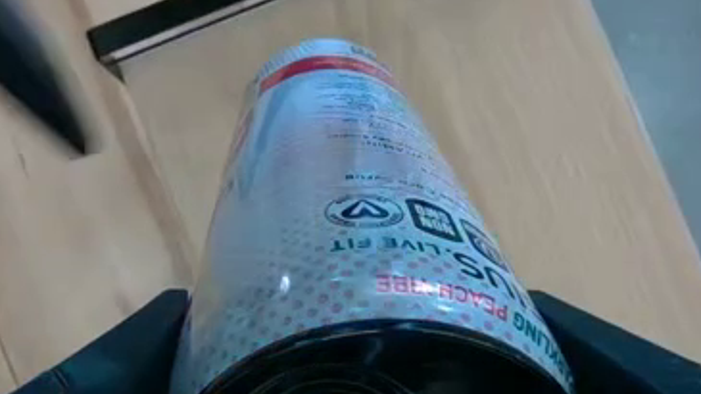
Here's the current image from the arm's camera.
**Question:** Out of point x=605, y=206 and point x=358, y=156, which one is the farther away?
**Answer:** Point x=605, y=206

**Question:** Can you tell me which is farther away, point x=308, y=295 or point x=644, y=283?
**Answer:** Point x=644, y=283

**Question:** What depth would a depth sensor at the camera report for point x=308, y=227? No need to be exact.
**Answer:** Approx. 0.09m

**Question:** how far away is point x=179, y=364 from the camera in this shot
No need to be exact.
**Answer:** Approx. 0.08m

**Question:** Work out how far point x=187, y=358 is from the camera's viewpoint. No need to be exact.
**Answer:** Approx. 0.08m

**Question:** Point x=308, y=295 is how far from point x=358, y=156? No need to be exact.
**Answer:** Approx. 0.04m

**Question:** Checking: how far is point x=605, y=206 from point x=187, y=358? No need to be exact.
**Answer:** Approx. 0.23m

